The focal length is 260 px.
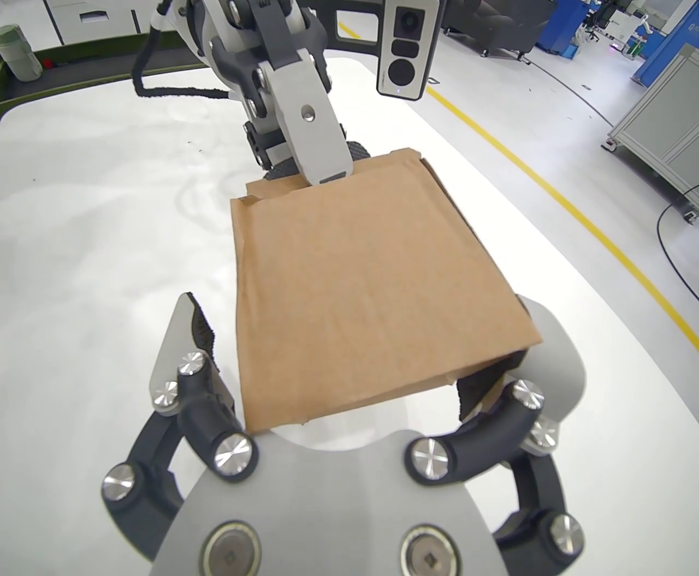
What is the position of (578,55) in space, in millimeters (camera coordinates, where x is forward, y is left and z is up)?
(3740, -3999, 3706)

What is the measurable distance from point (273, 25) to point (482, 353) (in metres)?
0.13

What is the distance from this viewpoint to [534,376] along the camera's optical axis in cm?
6.8

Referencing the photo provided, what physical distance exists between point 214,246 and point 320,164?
0.18 meters

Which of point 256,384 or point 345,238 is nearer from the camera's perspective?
point 256,384

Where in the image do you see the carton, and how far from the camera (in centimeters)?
(355, 295), 7.6 centimeters

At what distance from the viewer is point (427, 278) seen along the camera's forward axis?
3.02 inches

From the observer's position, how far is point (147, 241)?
247mm

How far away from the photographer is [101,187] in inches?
10.77

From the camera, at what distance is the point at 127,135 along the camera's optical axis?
32.0cm

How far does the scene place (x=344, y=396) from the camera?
63 mm

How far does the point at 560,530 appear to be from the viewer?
0.160 ft

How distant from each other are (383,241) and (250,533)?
7.9 centimetres

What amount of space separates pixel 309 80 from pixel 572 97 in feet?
13.26

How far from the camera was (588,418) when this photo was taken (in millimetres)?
208

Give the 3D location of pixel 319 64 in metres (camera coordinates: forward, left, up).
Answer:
(0.108, 0.007, 0.092)

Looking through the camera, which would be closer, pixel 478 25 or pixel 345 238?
pixel 345 238

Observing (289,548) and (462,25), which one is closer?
(289,548)
